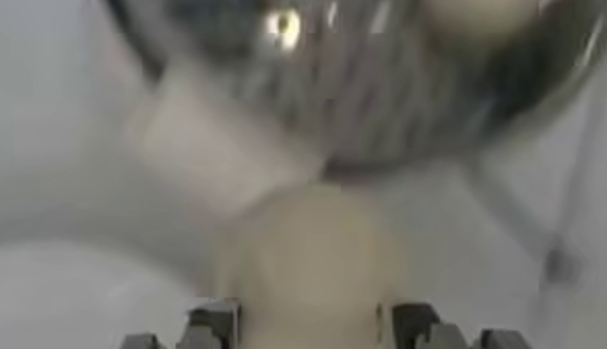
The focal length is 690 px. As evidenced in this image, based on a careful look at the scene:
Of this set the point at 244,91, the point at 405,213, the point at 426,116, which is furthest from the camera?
the point at 405,213

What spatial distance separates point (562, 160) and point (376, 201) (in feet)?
0.608

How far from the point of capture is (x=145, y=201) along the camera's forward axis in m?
0.486

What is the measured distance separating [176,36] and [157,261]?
0.631 ft

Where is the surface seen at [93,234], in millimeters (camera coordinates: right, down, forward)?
(-146, 41, 472)

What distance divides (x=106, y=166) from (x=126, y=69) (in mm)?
72

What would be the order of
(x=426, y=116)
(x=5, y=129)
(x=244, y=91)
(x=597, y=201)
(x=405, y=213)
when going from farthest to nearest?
(x=597, y=201) > (x=405, y=213) > (x=5, y=129) > (x=426, y=116) > (x=244, y=91)

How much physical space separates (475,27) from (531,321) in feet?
0.975

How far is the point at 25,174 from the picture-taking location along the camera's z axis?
460mm

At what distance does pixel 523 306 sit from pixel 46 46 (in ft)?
1.419

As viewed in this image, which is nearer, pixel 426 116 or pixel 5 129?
pixel 426 116

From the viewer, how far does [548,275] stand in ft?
1.955

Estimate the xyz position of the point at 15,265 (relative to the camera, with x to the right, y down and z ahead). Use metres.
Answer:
(-0.186, 0.058, 0.436)

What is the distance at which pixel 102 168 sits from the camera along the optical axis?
47.8 cm

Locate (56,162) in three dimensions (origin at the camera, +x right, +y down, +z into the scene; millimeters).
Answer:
(-171, -9, 468)

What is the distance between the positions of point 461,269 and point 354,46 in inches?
10.05

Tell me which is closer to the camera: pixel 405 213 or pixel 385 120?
pixel 385 120

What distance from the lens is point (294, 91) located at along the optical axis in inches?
14.77

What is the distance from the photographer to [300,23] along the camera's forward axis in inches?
14.94

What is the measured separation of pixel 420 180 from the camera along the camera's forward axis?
0.566 m

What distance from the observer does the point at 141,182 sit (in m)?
0.486

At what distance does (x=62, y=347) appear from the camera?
0.453 metres

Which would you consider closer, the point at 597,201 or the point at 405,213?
the point at 405,213
